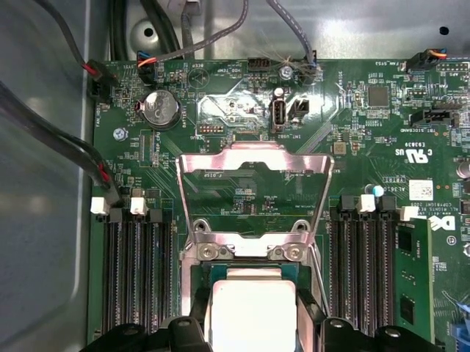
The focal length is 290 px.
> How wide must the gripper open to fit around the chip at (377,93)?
around 1.1 cm
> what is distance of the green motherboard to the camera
around 16.3 cm
